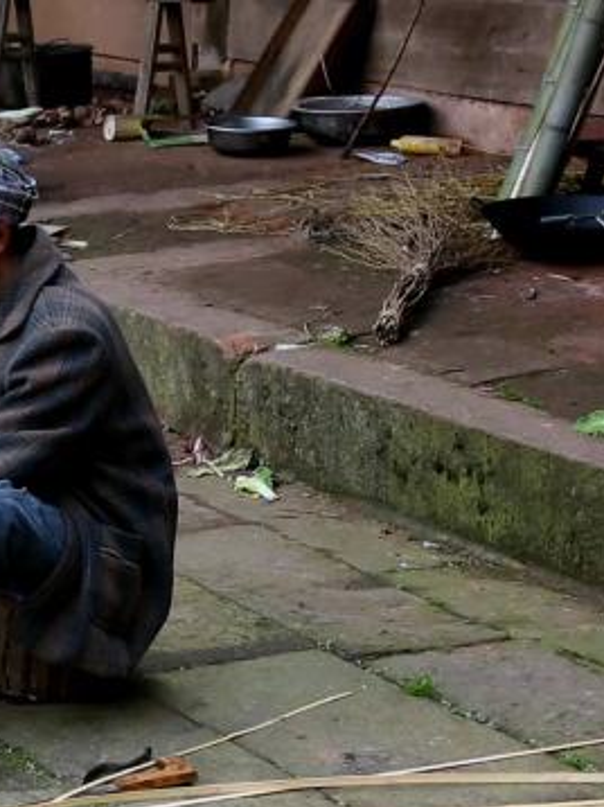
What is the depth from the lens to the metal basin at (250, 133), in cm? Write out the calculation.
Edges: (206, 134), (295, 131)
Real span parallel to the image plane ≈ 39.0 cm
Apparent span = sqrt((295 - 206)^2 + (134 - 131)^2) = 89 px
Focal length ≈ 2220 px
Distance = focal length * real span / apparent span = 2220 * 39.0 / 89 = 972.8 cm
